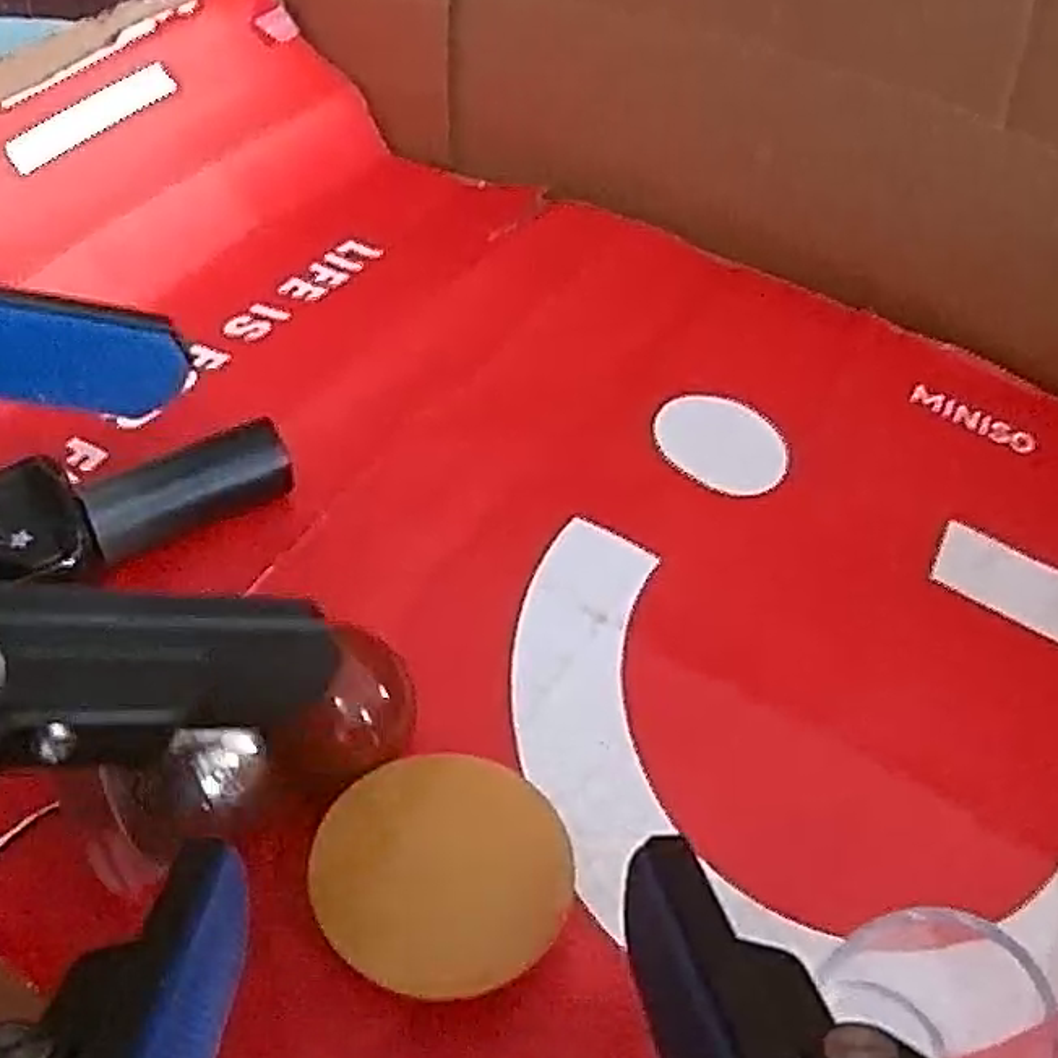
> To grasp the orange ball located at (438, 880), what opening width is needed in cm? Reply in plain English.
3.7 cm wide.
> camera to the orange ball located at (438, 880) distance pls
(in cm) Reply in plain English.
About 13.2 cm.
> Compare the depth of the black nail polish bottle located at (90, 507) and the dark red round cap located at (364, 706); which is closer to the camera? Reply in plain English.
Pretty sure it's the dark red round cap.
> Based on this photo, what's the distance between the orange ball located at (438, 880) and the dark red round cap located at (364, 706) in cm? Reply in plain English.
About 2.8 cm.
